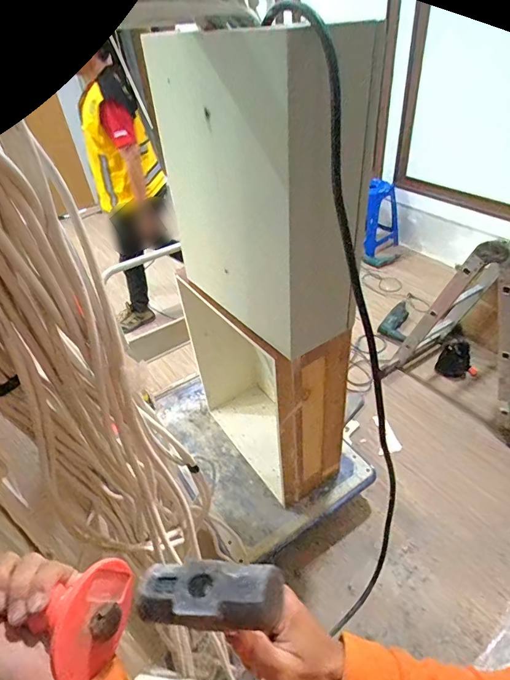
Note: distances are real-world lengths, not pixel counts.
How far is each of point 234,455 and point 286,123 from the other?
1249 millimetres

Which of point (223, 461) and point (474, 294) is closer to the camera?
point (223, 461)

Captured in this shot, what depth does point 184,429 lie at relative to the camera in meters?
1.740

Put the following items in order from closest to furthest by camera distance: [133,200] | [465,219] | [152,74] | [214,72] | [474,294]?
1. [214,72]
2. [152,74]
3. [474,294]
4. [133,200]
5. [465,219]

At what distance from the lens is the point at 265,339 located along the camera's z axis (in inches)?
38.69

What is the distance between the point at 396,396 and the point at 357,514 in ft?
2.047

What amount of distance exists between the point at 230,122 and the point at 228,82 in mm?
64

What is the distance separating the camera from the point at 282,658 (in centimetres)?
32.2

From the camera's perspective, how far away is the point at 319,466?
4.430ft

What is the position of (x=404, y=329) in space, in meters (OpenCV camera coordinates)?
(0.855, -0.061, 2.327)

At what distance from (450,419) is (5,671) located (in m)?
1.903

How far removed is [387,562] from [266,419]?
649mm

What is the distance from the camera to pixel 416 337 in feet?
6.856

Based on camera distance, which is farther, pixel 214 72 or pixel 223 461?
pixel 223 461

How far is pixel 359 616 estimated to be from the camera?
129.8 centimetres

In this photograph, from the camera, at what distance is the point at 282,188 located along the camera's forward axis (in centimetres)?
71.3

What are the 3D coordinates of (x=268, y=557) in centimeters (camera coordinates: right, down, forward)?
(4.3, 70.6, 132.3)

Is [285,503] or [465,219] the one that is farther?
[465,219]

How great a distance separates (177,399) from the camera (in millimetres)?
1843

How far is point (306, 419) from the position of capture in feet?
3.902

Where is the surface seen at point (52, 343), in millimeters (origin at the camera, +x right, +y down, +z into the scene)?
(-230, 5, 462)

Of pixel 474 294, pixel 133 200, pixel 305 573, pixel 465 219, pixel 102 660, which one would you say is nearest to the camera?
pixel 102 660

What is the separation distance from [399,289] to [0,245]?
8.697ft
